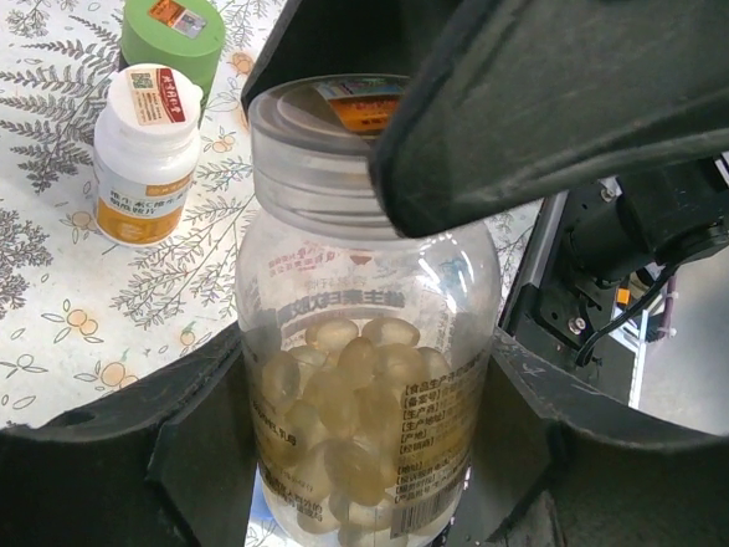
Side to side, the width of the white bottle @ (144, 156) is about 4.8 centimetres.
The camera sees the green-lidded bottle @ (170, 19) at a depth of 26.8 centimetres.
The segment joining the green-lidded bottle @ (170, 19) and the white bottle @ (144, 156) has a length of 7.6 centimetres.
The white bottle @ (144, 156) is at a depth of 24.6 centimetres.
